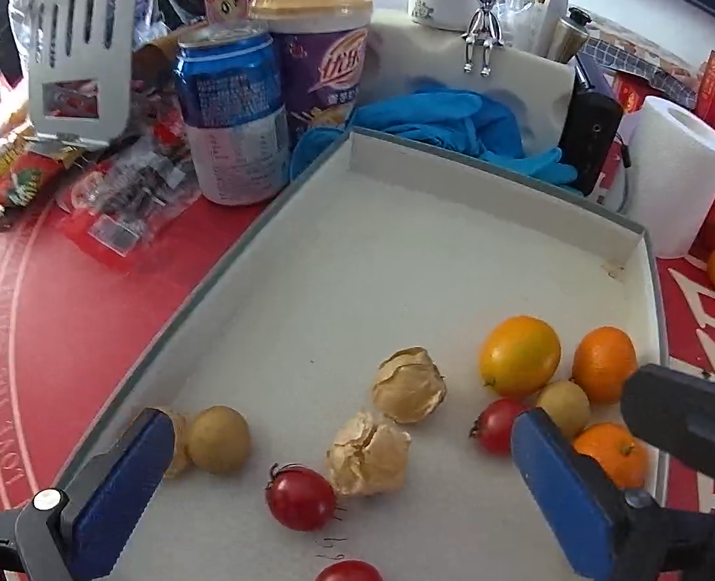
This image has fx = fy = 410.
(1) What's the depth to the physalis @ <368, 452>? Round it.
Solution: 0.13m
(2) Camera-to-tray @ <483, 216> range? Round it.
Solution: 0.25m
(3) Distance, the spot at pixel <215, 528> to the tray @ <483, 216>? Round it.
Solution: 0.23m
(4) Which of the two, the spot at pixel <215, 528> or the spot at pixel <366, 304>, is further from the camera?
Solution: The spot at pixel <366, 304>
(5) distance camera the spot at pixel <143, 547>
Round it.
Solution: 0.12m
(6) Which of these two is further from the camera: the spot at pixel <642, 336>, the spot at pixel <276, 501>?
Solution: The spot at pixel <642, 336>
